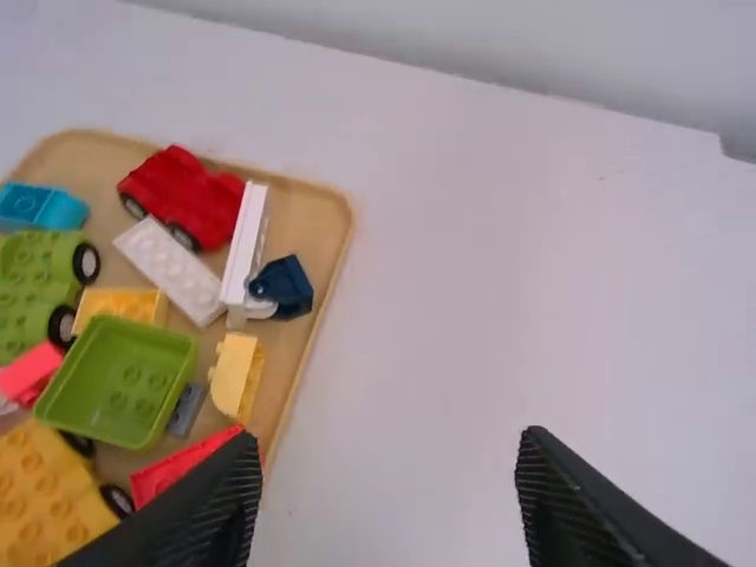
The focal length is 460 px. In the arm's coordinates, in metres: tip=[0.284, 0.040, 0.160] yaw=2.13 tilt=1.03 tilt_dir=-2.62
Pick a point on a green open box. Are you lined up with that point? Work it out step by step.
Green open box: pixel (118, 382)
Where the gripper would land, going straight down: (366, 535)
Gap right in the picture ~ -0.147 m
Gap up in the picture ~ 0.076 m
Picture right, in the arm's axes = (cos(yaw), sin(yaw)) = (cos(2.13), sin(2.13)) = (-0.531, 0.848)
Picture up, in the arm's axes = (-sin(yaw), cos(yaw)) = (-0.848, -0.531)
Move = gap right * picture right + gap up * picture up = -0.147 * (-0.531, 0.848) + 0.076 * (-0.848, -0.531) = (0.014, -0.165) m
Target = tip + move = (0.284, 0.040) + (0.014, -0.165) = (0.298, -0.125) m
Distance to move = sqrt(0.014**2 + (-0.165)**2) = 0.166 m
Lined up (within 0.02 m)? 0.166 >= 0.02, so no
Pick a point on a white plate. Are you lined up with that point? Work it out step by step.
White plate: pixel (173, 269)
Where the gripper would land, going straight down: (366, 535)
Gap right in the picture ~ -0.138 m
Gap up in the picture ~ 0.160 m
Picture right, in the arm's axes = (cos(yaw), sin(yaw)) = (cos(2.13), sin(2.13)) = (-0.531, 0.848)
Picture up, in the arm's axes = (-sin(yaw), cos(yaw)) = (-0.848, -0.531)
Move = gap right * picture right + gap up * picture up = -0.138 * (-0.531, 0.848) + 0.160 * (-0.848, -0.531) = (-0.062, -0.202) m
Target = tip + move = (0.284, 0.040) + (-0.062, -0.202) = (0.222, -0.162) m
Distance to move = sqrt((-0.062)**2 + (-0.202)**2) = 0.211 m
Lined up (within 0.02 m)? 0.211 >= 0.02, so no
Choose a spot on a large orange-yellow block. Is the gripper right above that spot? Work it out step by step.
Large orange-yellow block: pixel (40, 496)
Where the gripper would land, going straight down: (366, 535)
Gap right in the picture ~ -0.171 m
Gap up in the picture ~ 0.015 m
Picture right, in the arm's axes = (cos(yaw), sin(yaw)) = (cos(2.13), sin(2.13)) = (-0.531, 0.848)
Picture up, in the arm's axes = (-sin(yaw), cos(yaw)) = (-0.848, -0.531)
Move = gap right * picture right + gap up * picture up = -0.171 * (-0.531, 0.848) + 0.015 * (-0.848, -0.531) = (0.078, -0.153) m
Target = tip + move = (0.284, 0.040) + (0.078, -0.153) = (0.362, -0.113) m
Distance to move = sqrt(0.078**2 + (-0.153)**2) = 0.172 m
Lined up (within 0.02 m)? 0.172 >= 0.02, so no
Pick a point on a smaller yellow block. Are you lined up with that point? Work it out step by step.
Smaller yellow block: pixel (125, 304)
Where the gripper would land, going straight down: (366, 535)
Gap right in the picture ~ -0.158 m
Gap up in the picture ~ 0.128 m
Picture right, in the arm's axes = (cos(yaw), sin(yaw)) = (cos(2.13), sin(2.13)) = (-0.531, 0.848)
Picture up, in the arm's axes = (-sin(yaw), cos(yaw)) = (-0.848, -0.531)
Move = gap right * picture right + gap up * picture up = -0.158 * (-0.531, 0.848) + 0.128 * (-0.848, -0.531) = (-0.025, -0.202) m
Target = tip + move = (0.284, 0.040) + (-0.025, -0.202) = (0.259, -0.162) m
Distance to move = sqrt((-0.025)**2 + (-0.202)**2) = 0.204 m
Lined up (within 0.02 m)? 0.204 >= 0.02, so no
